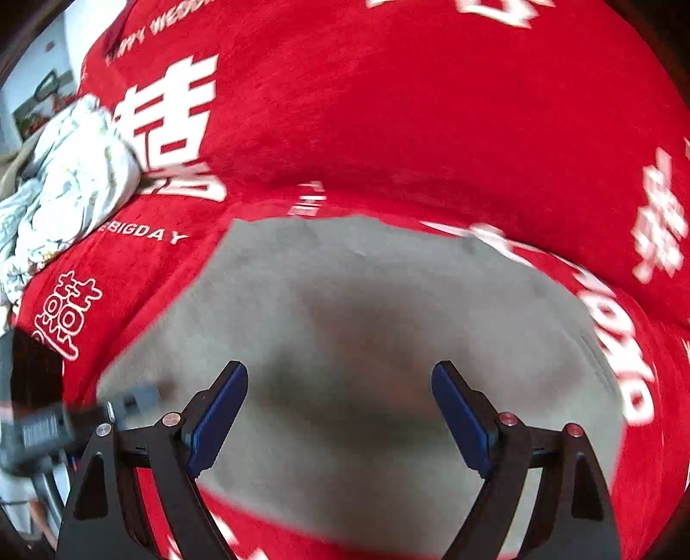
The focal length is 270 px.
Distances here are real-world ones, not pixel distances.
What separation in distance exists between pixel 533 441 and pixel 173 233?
1.472 ft

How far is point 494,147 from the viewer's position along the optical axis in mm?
212

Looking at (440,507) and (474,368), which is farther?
(474,368)

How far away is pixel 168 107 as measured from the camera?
1.017 ft

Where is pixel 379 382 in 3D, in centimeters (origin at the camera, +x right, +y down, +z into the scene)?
(2.9, 6.3, 17.8)

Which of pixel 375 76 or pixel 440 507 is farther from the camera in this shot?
pixel 375 76

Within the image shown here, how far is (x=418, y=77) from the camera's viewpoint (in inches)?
7.82

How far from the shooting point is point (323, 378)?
0.181 m

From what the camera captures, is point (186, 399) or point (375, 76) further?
point (375, 76)

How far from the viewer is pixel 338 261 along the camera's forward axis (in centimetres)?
25.9

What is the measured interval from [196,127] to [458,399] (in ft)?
1.576

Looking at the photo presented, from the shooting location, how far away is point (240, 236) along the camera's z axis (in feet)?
0.946

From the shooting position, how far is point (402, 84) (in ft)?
0.684

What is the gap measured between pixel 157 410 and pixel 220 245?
19.5cm

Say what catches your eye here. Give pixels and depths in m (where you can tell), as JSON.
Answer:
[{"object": "red blanket", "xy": [388, 108], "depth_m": 0.228}, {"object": "pale crumpled cloth", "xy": [65, 181]}, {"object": "small grey garment", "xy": [388, 345], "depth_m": 0.198}]

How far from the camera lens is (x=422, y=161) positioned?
0.254 meters

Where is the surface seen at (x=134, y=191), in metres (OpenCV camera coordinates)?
(-0.429, -0.215, 0.405)

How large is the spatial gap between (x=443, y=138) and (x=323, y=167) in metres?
0.149
